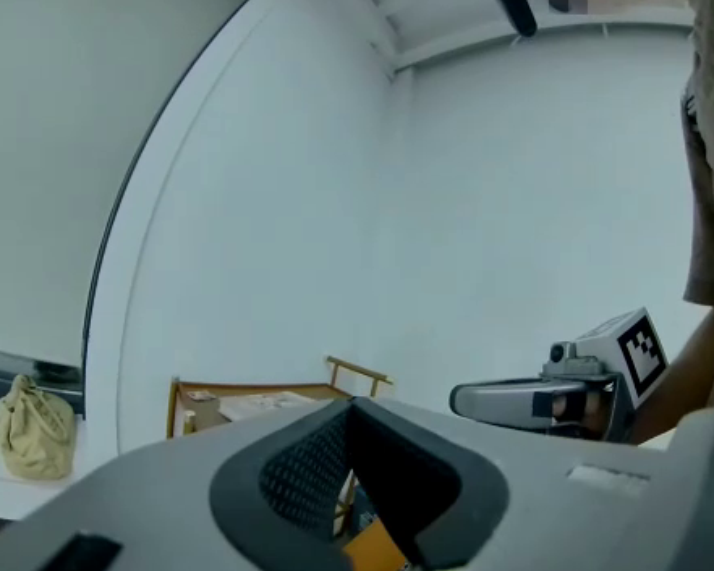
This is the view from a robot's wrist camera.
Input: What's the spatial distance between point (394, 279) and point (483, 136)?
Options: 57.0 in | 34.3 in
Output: 34.3 in
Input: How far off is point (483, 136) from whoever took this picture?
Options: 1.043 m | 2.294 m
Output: 1.043 m
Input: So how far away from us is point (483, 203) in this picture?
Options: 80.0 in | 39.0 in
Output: 39.0 in
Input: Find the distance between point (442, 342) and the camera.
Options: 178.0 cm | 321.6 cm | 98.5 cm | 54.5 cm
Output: 98.5 cm
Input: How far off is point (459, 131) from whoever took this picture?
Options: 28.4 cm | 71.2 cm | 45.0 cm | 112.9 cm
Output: 112.9 cm
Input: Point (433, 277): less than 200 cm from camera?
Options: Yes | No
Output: Yes
